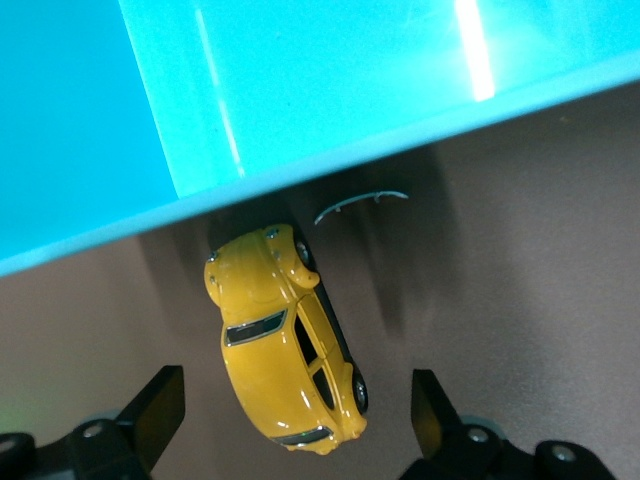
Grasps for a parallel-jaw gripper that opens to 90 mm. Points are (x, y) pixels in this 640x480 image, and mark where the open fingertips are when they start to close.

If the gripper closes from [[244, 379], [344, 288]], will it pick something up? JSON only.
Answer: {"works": true}

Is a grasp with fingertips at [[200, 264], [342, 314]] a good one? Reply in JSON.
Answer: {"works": false, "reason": "blocked"}

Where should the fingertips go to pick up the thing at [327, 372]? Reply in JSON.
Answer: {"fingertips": [[217, 339], [354, 272]]}

